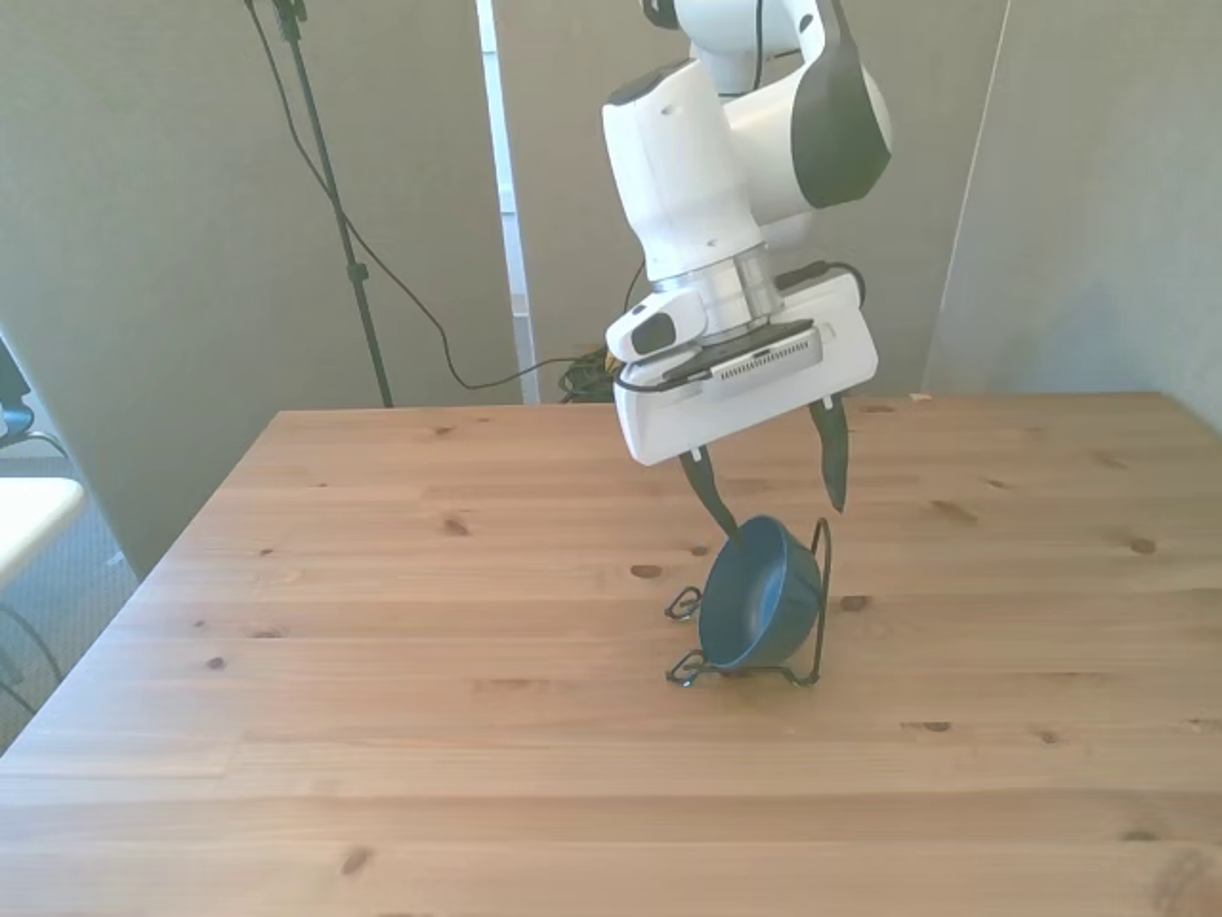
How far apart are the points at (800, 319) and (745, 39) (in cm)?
29.9
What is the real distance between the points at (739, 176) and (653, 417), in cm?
17.5
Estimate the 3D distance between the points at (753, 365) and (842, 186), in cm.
13.9
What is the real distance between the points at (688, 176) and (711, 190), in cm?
1.8
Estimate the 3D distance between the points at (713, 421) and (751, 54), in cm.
37.1
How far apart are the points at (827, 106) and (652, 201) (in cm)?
13.6
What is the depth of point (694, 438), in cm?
56.0
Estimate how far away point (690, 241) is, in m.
0.503
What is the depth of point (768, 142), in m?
0.530
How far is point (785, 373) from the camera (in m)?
0.555
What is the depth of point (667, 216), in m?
0.499
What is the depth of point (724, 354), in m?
0.546
